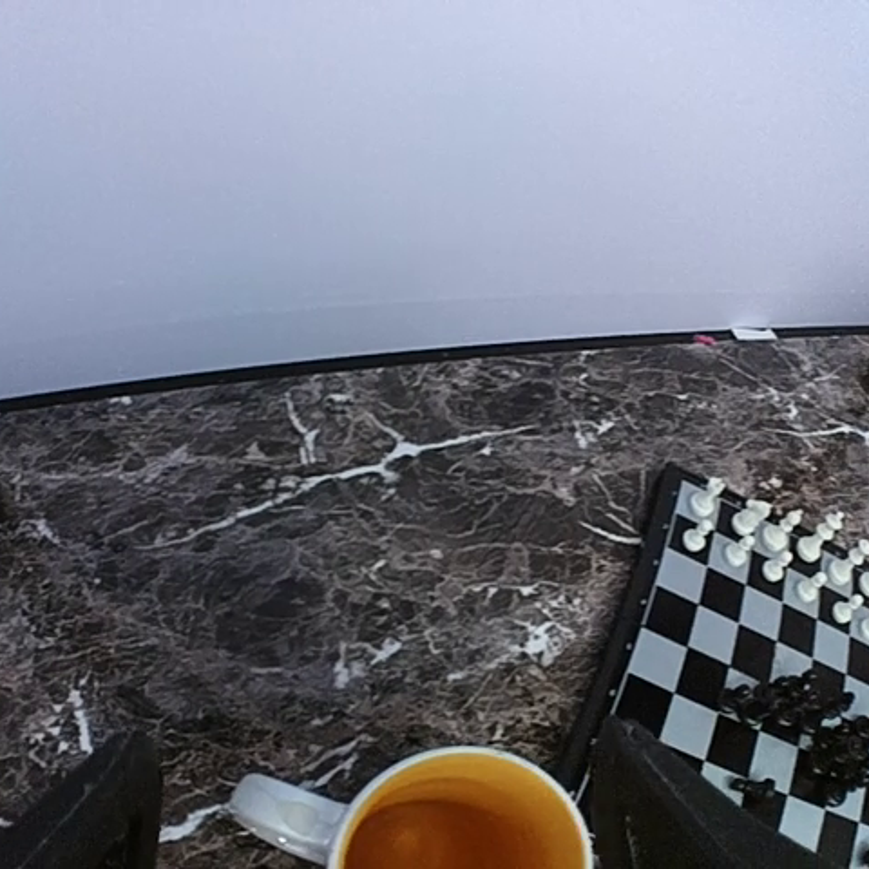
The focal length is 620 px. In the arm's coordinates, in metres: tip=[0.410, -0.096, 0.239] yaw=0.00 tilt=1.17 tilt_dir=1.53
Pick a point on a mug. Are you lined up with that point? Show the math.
Mug: pixel (448, 806)
Where the gripper would land, going straight down: (349, 836)
Error right in the image ≈ 0.050 m
Error up in the image ≈ 0.024 m
Image right, in the arm's axes = (cos(yaw), sin(yaw)) = (cos(0.00), sin(0.00)) = (1.000, 0.000)
Image up, in the arm's axes = (-sin(yaw), cos(yaw)) = (0.000, 1.000)
Move = error right * image right + error up * image up = 0.050 * (1.000, 0.000) + 0.024 * (0.000, 1.000) = (0.050, 0.024) m
New position = tip + move = (0.410, -0.096) + (0.050, 0.024) = (0.460, -0.072) m
Distance to move = sqrt(0.050^2 + 0.024^2) = 0.055 m
Lined up (within 0.02 m)? 0.055 >= 0.02, so no
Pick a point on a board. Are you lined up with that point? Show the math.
Board: pixel (706, 625)
Where the gripper would land, going straight down: (349, 836)
Error right in the image ≈ 0.223 m
Error up in the image ≈ 0.116 m
Image right, in the arm's axes = (cos(yaw), sin(yaw)) = (cos(0.00), sin(0.00)) = (1.000, 0.000)
Image up, in the arm's axes = (-sin(yaw), cos(yaw)) = (0.000, 1.000)
Move = error right * image right + error up * image up = 0.223 * (1.000, 0.000) + 0.116 * (0.000, 1.000) = (0.223, 0.116) m
New position = tip + move = (0.410, -0.096) + (0.223, 0.116) = (0.633, 0.020) m
Distance to move = sqrt(0.223^2 + 0.116^2) = 0.251 m
Lined up (within 0.02 m)? 0.251 >= 0.02, so no
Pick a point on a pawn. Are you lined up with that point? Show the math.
Pawn: pixel (842, 611)
Where the gripper would land, going straight down: (349, 836)
Error right in the image ≈ 0.343 m
Error up in the image ≈ 0.111 m
Image right, in the arm's axes = (cos(yaw), sin(yaw)) = (cos(0.00), sin(0.00)) = (1.000, 0.000)
Image up, in the arm's axes = (-sin(yaw), cos(yaw)) = (0.000, 1.000)
Move = error right * image right + error up * image up = 0.343 * (1.000, 0.000) + 0.111 * (0.000, 1.000) = (0.343, 0.111) m
New position = tip + move = (0.410, -0.096) + (0.343, 0.111) = (0.753, 0.015) m
Distance to move = sqrt(0.343^2 + 0.111^2) = 0.361 m
Lined up (within 0.02 m)? 0.361 >= 0.02, so no
